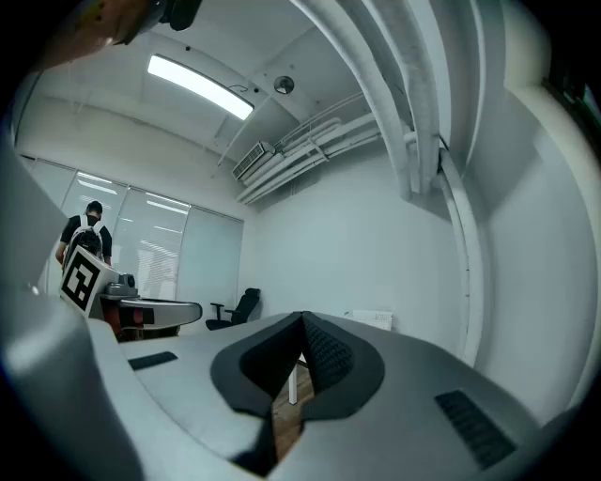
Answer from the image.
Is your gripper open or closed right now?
The gripper is partly open, with a gap between its two fingers.
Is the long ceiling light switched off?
No, it's lit.
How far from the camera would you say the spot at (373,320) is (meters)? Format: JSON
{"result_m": 0.93}
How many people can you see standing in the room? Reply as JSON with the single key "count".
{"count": 1}
